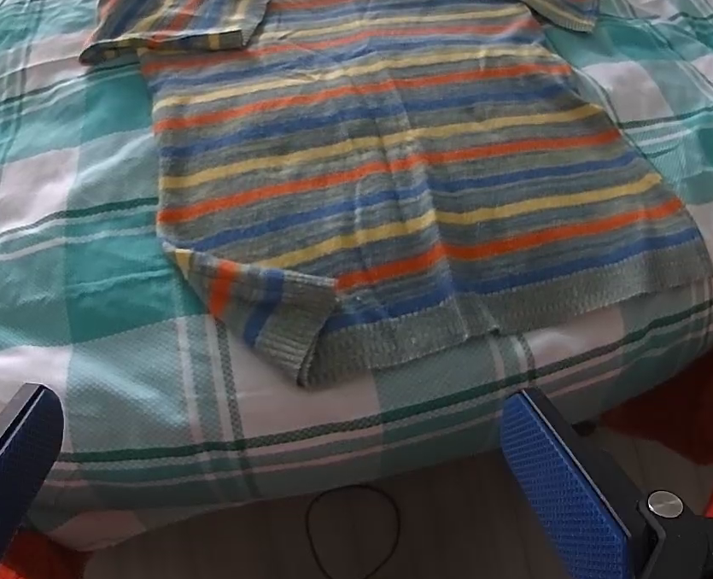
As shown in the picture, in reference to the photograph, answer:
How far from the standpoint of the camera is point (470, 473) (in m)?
0.755

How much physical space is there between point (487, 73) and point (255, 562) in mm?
676

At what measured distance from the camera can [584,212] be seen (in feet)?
1.148

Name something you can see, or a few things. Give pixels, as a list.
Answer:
- thin black cable (329,570)

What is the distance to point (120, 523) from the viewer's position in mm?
323

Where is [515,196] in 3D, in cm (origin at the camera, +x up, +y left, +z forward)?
(6.2, -11.1, 35.0)

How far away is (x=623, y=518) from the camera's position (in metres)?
0.073

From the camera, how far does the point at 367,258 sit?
318mm

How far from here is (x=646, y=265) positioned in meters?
0.331

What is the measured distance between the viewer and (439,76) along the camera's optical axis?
404 millimetres

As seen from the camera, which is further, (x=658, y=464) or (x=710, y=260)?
(x=658, y=464)

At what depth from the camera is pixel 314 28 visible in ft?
1.451

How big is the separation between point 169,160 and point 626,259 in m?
0.329

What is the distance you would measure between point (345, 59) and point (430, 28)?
3.92 inches

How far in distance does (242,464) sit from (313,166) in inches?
7.90

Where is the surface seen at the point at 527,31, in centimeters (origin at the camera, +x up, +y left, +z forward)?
(24.4, -17.5, 45.1)

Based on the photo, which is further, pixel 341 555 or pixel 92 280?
pixel 341 555

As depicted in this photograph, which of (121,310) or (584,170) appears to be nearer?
(121,310)
